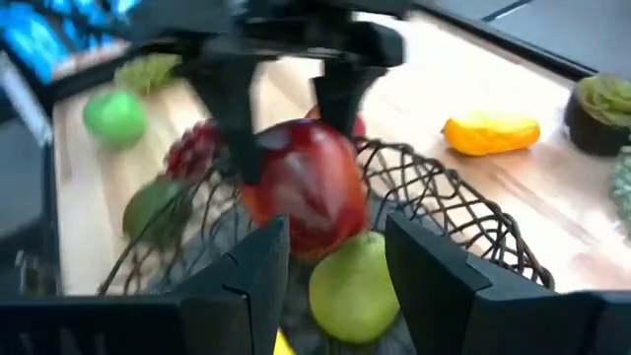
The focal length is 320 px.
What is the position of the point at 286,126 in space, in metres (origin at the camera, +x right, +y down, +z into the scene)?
(-0.017, -0.031, 0.195)

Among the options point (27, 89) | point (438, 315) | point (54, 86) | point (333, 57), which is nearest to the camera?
point (438, 315)

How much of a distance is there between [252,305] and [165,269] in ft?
1.127

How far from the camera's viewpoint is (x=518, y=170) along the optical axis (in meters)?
0.393

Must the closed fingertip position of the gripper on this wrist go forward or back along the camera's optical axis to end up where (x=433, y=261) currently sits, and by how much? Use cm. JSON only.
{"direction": "back", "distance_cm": 3.4}

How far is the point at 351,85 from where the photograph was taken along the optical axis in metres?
0.216

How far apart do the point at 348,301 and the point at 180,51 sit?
0.621ft

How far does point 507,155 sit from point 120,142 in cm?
55.4

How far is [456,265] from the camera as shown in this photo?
0.232 feet

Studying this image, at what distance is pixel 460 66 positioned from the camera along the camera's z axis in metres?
0.533

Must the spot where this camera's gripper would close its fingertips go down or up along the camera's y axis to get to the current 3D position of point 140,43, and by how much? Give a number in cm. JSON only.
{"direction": "up", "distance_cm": 7.9}

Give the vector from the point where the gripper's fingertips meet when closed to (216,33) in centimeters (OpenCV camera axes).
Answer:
(-5.3, -8.1, 2.9)

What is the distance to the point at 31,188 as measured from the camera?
484 mm

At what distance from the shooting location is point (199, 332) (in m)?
0.038

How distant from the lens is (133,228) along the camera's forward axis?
1.152ft

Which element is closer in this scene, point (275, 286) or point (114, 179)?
point (275, 286)

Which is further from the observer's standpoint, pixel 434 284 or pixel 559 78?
pixel 559 78

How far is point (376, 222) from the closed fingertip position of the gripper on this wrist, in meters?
0.250

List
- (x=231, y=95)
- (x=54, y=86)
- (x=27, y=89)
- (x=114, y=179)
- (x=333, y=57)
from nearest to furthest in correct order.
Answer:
(x=231, y=95)
(x=333, y=57)
(x=114, y=179)
(x=27, y=89)
(x=54, y=86)

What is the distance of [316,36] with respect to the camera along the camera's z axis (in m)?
0.187

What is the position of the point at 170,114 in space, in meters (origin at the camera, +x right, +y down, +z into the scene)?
(-0.251, -0.109, 0.556)

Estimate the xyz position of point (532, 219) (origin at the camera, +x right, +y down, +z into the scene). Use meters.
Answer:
(0.239, 0.045, 0.350)

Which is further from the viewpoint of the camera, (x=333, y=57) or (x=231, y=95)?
(x=333, y=57)

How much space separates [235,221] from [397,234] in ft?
1.017

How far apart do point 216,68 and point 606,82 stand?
0.433 metres

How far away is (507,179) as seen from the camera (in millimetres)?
386

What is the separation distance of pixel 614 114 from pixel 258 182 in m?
0.394
